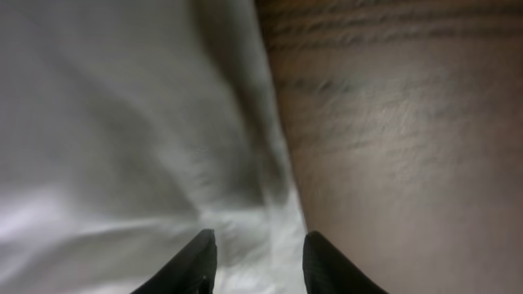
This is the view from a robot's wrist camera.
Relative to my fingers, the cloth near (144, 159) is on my left.
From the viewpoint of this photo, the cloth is 3.7 in away.
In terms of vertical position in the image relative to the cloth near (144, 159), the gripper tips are further down.
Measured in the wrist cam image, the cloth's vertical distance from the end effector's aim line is 1.1 in up.
